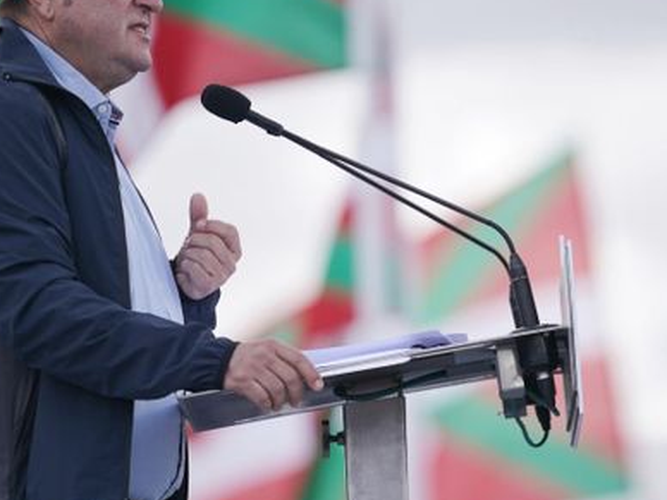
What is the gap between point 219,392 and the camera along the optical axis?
246 inches

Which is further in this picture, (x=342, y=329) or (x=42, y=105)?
(x=342, y=329)

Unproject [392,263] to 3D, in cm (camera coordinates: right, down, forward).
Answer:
(26, 6, 2022)

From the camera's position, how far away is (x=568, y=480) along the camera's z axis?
33.7 m

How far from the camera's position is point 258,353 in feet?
20.0

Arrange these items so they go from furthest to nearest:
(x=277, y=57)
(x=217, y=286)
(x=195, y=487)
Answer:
(x=195, y=487) → (x=277, y=57) → (x=217, y=286)

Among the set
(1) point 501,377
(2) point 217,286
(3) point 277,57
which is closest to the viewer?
(1) point 501,377

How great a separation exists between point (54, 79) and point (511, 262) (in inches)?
28.5

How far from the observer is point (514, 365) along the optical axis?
6.08 meters

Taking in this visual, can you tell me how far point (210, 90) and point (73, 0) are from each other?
33cm

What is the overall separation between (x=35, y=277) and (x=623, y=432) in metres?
27.1

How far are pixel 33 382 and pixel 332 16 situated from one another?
12.7 meters

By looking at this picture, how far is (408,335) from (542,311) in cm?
2453

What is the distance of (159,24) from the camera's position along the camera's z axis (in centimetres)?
1846

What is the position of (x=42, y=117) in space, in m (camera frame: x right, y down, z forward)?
(-0.41, -0.19, 6.58)

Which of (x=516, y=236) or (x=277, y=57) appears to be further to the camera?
(x=516, y=236)

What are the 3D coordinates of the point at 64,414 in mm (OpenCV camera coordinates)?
(-363, 222, 6319)

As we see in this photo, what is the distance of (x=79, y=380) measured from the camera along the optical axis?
622cm

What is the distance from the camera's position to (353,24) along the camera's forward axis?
62.2ft

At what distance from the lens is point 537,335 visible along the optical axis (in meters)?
6.15

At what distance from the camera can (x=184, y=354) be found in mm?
6159

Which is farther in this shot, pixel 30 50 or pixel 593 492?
pixel 593 492

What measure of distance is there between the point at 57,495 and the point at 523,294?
2.65 feet
